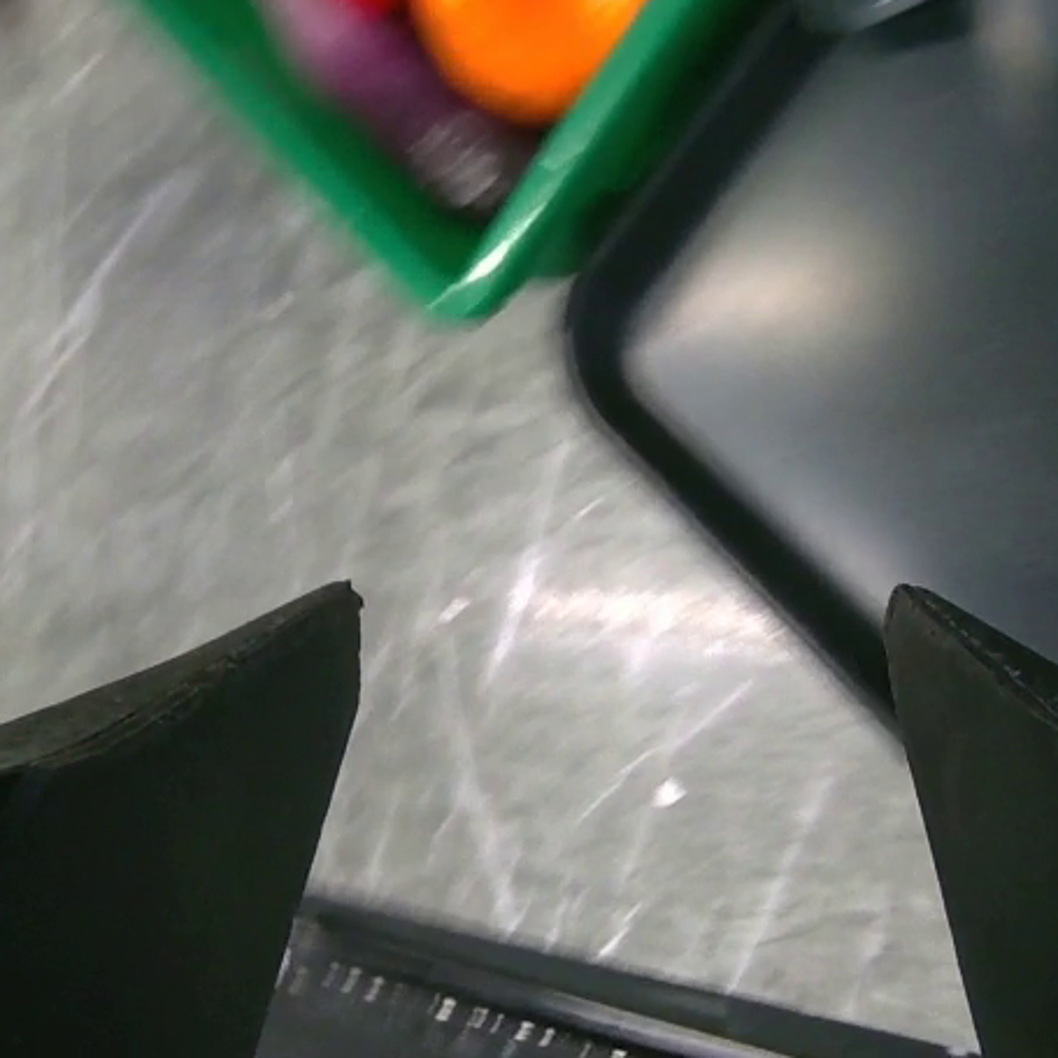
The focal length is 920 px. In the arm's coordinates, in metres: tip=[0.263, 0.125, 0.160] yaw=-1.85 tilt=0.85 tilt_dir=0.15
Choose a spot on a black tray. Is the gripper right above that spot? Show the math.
Black tray: pixel (987, 408)
Where the gripper would land: (851, 500)
Offset right in the image ≈ 0.038 m
Offset up in the image ≈ 0.030 m
Image right, in the arm's axes = (cos(yaw), sin(yaw)) = (cos(-1.85), sin(-1.85)) = (-0.276, -0.961)
Image up, in the arm's axes = (-sin(yaw), cos(yaw)) = (0.961, -0.276)
Move = offset right × image right + offset up × image up = 0.038 × (-0.276, -0.961) + 0.030 × (0.961, -0.276) = (0.018, -0.045) m
New position = tip + move = (0.263, 0.125) + (0.018, -0.045) = (0.281, 0.080) m
Distance to move = √(0.018² + (-0.045)²) = 0.048 m
Lined up (within 0.02 m)? 0.048 ≥ 0.02, so no
